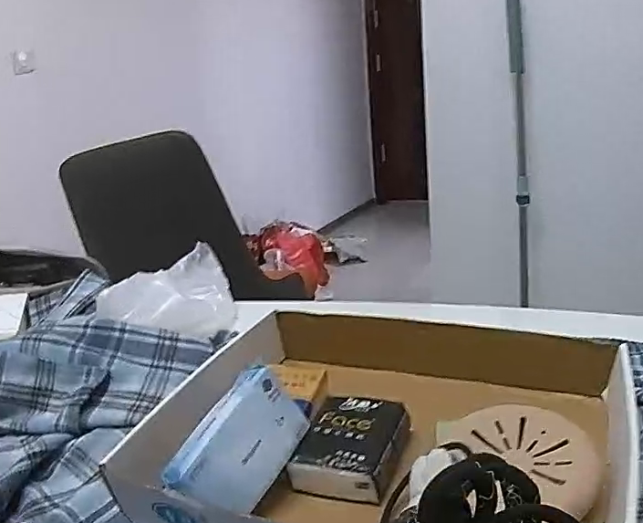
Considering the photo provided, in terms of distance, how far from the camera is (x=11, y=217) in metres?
1.700

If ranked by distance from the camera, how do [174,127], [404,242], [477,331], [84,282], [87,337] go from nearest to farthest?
1. [477,331]
2. [87,337]
3. [84,282]
4. [174,127]
5. [404,242]

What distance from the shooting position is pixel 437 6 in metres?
1.311

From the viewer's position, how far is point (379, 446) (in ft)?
0.886

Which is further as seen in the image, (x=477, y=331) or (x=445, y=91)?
(x=445, y=91)

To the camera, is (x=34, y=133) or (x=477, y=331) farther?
(x=34, y=133)

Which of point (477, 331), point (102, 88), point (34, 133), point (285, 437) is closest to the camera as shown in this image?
point (285, 437)

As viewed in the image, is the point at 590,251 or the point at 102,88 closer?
the point at 590,251

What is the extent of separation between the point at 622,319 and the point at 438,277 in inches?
42.31

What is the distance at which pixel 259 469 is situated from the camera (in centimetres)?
25.6

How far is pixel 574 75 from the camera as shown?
3.951ft

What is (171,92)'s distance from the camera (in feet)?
7.854

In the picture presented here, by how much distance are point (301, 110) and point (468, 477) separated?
135.07 inches

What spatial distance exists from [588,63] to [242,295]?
950 millimetres

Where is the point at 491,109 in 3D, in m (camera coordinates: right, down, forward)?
(0.396, -0.391, 1.322)

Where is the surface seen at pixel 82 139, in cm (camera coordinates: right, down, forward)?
(-90.9, -50.2, 196.7)

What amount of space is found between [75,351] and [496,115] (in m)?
1.193

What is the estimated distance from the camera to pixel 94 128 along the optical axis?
6.629ft

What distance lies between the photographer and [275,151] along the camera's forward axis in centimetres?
319.3

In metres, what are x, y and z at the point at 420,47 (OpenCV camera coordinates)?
(0.636, -1.606, 3.913)

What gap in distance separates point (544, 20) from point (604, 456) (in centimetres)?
122.9

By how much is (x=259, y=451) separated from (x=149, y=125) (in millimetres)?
2264

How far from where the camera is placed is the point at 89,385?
36.1 centimetres
